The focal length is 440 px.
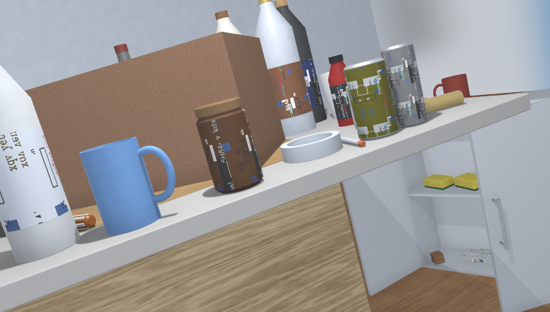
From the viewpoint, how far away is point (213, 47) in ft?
2.21

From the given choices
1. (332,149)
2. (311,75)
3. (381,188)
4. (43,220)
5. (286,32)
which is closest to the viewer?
(43,220)

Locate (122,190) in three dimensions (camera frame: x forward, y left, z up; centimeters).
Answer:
(53.0, 18.4, -4.2)

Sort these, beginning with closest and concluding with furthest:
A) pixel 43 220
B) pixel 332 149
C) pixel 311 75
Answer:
pixel 43 220
pixel 332 149
pixel 311 75

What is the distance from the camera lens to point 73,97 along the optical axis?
0.74 meters

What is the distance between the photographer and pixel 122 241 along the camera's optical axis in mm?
509

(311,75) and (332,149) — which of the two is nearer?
(332,149)

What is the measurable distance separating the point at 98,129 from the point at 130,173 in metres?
0.25

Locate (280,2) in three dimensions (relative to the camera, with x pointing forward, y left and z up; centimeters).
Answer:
(107.1, -1.3, 37.3)

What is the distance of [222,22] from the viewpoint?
1025 millimetres

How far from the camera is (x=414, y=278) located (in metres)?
1.75

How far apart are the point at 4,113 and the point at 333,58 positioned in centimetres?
60.7

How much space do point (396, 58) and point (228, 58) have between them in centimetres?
26.7

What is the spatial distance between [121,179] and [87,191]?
0.29 m

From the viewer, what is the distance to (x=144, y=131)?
0.73 m

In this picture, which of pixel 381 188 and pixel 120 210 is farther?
pixel 381 188

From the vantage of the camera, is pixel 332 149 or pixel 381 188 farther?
pixel 381 188

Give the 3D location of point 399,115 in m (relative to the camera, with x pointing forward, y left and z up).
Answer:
(0.730, -0.206, 0.067)

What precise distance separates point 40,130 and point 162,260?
802 millimetres

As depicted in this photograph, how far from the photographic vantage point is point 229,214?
0.56 metres

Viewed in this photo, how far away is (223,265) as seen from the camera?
4.402ft

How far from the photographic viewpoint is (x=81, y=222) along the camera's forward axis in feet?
1.97

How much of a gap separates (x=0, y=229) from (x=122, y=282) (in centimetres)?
57.4
